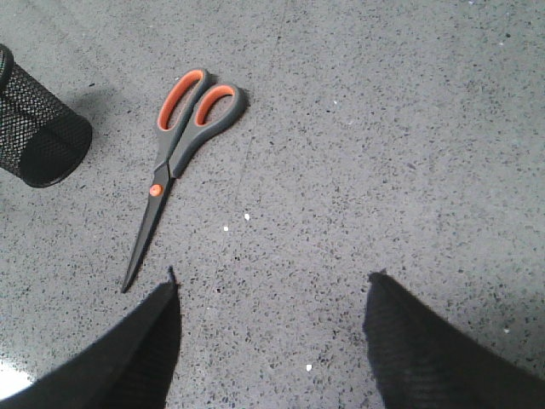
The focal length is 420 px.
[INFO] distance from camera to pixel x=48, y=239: 0.354 metres
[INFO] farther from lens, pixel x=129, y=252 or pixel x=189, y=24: pixel x=189, y=24
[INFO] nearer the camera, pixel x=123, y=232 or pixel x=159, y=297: pixel x=159, y=297
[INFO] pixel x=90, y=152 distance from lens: 0.386 metres
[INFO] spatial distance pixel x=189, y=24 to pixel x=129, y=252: 0.244 metres
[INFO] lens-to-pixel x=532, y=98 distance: 0.269 metres
